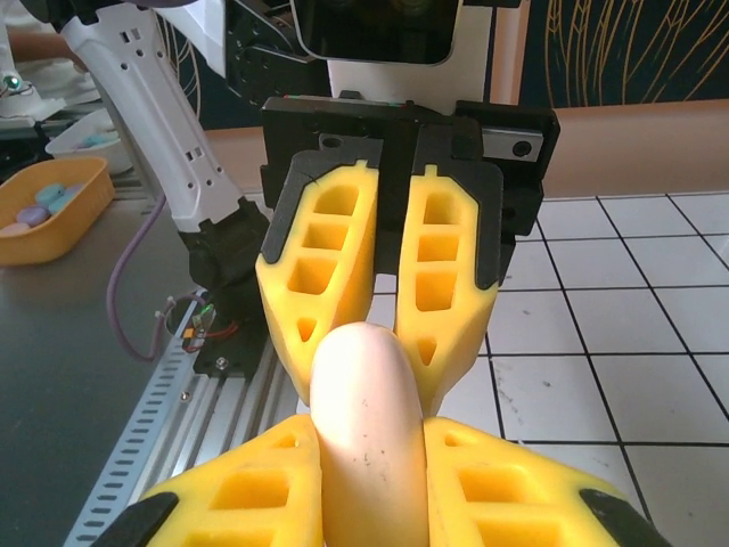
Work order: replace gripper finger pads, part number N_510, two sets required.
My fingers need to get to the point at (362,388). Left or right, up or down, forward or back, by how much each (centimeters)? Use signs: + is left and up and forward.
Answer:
(0.2, 1.7, -0.3)
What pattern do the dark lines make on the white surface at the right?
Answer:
a grid of squares
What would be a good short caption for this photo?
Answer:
Two yellow robot grippers holding a pale, rounded object
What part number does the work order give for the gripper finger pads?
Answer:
N_510
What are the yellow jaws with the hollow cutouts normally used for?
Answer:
gripping objects
